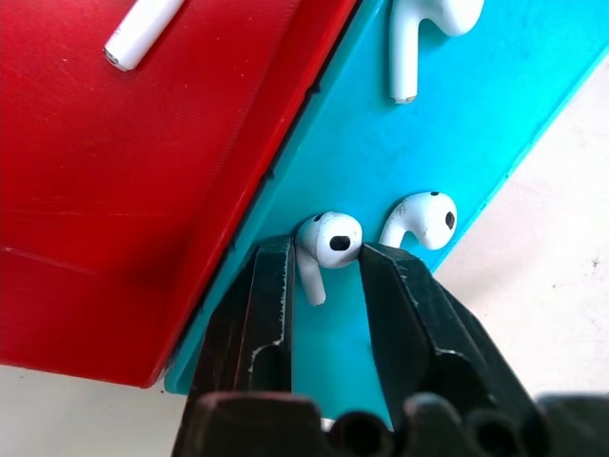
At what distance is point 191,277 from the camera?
8.8cm

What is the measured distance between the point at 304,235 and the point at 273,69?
0.04m

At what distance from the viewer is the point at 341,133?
9.3 centimetres

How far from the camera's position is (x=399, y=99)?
0.09 meters

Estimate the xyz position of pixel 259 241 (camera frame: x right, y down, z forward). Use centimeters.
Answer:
(-1.1, 0.4, 10.1)

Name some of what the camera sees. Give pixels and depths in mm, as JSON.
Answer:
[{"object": "shallow teal plastic tray", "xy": [456, 143], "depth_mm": 102}, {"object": "tiny glossy white earbud", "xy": [329, 243], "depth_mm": 92}]

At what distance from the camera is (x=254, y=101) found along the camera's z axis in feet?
0.30

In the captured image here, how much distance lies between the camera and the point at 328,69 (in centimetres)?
7.9

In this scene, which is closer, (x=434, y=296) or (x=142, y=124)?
(x=434, y=296)

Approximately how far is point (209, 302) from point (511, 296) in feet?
0.40

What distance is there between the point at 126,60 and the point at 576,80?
11.6cm

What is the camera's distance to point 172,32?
0.275ft

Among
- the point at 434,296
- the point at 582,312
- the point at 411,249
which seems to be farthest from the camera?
the point at 582,312

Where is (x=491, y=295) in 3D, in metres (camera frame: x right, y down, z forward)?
(0.074, 0.027, 0.144)

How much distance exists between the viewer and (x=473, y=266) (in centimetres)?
13.2

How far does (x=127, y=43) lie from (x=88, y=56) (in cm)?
1.2

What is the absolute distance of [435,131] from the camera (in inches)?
3.90

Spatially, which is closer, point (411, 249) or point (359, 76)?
point (359, 76)
